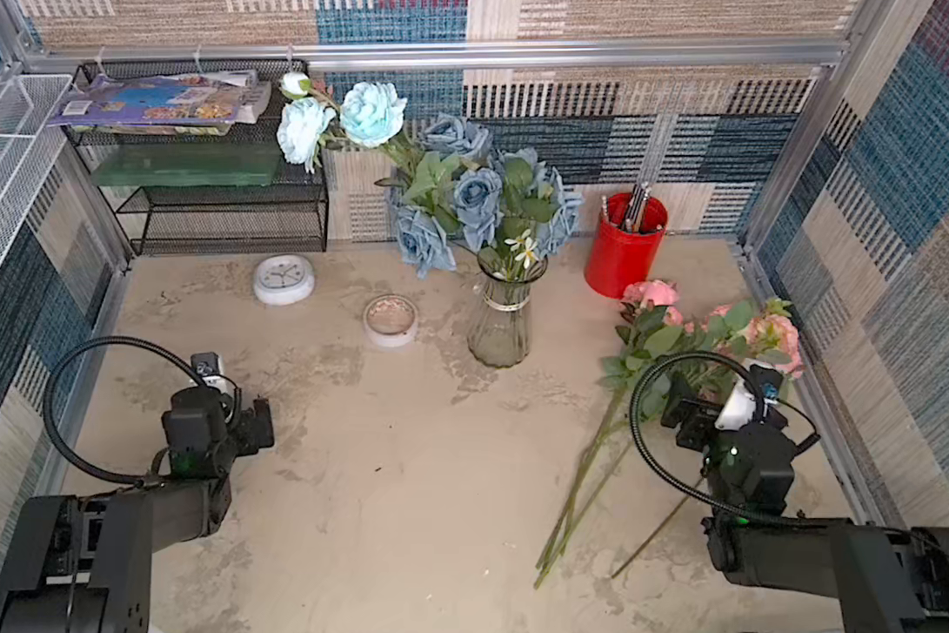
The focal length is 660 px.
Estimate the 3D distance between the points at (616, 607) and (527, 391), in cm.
32.7
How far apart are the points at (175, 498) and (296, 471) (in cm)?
34.1
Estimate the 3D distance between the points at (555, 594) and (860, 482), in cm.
51.5
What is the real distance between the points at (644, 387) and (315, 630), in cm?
49.6
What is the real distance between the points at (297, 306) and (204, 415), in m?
0.424
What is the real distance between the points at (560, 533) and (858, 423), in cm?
50.4
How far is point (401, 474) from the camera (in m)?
0.950
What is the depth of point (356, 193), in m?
1.187
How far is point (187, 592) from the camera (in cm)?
84.9
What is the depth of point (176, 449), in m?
0.737
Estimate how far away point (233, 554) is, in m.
0.879
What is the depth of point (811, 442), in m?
0.750
